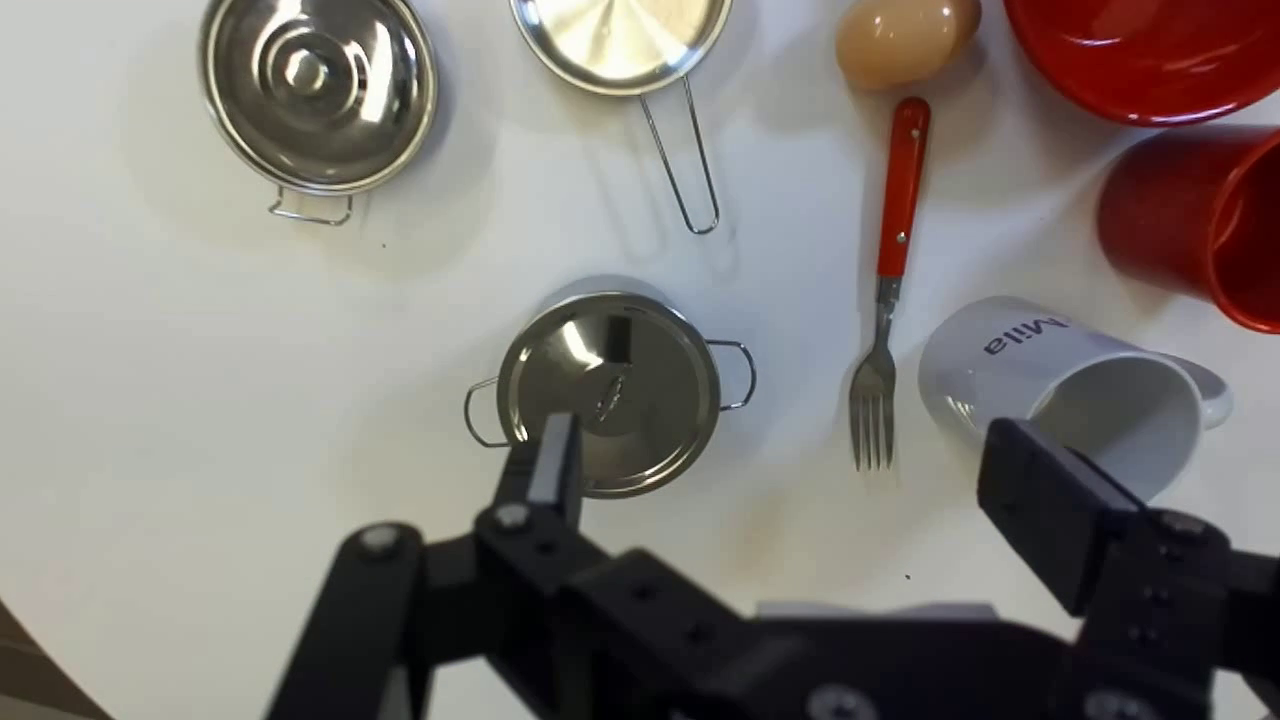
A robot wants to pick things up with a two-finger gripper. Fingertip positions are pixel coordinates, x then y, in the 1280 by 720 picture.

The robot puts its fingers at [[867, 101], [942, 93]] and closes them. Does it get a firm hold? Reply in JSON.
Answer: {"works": false, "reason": "slips"}

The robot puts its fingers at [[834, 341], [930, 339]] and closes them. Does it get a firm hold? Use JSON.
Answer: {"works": false, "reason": "off_balance"}

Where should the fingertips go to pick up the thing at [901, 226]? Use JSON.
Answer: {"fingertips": [[857, 225], [929, 225]]}

